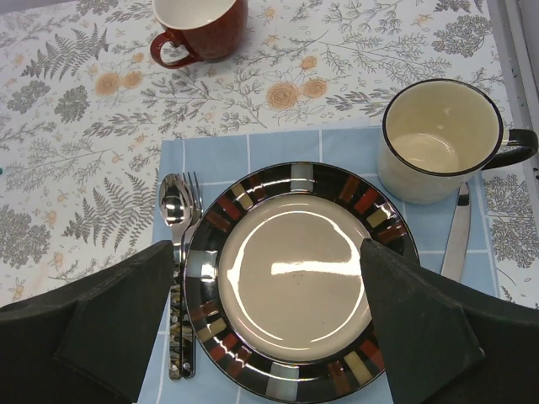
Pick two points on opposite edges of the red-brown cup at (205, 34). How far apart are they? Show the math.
Real size ≈ 9.7 cm
Edge pixels: (160, 34), (242, 34)
Size in pixels = 242 − 160 = 82 px
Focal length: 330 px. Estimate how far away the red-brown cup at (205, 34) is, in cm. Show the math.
Depth = focal length × real size ÷ size in pixels = 330 × 9.7 ÷ 82 = 39.0 cm
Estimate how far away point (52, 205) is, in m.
0.428
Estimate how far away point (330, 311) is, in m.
0.308
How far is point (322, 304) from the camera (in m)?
0.312
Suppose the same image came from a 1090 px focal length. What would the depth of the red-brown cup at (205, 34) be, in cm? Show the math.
Depth = focal length × real size ÷ size in pixels = 1090 × 9.7 ÷ 82 = 128.9 cm
